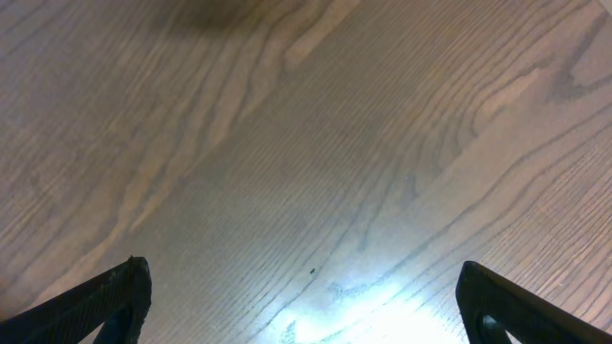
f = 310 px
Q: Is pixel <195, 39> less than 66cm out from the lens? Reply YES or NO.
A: YES
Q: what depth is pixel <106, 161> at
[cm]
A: 30.1cm
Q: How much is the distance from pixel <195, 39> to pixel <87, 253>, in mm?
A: 237mm
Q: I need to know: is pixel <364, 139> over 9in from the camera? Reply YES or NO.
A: YES
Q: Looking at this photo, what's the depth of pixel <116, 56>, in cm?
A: 29.6cm
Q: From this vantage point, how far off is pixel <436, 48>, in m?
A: 0.311m
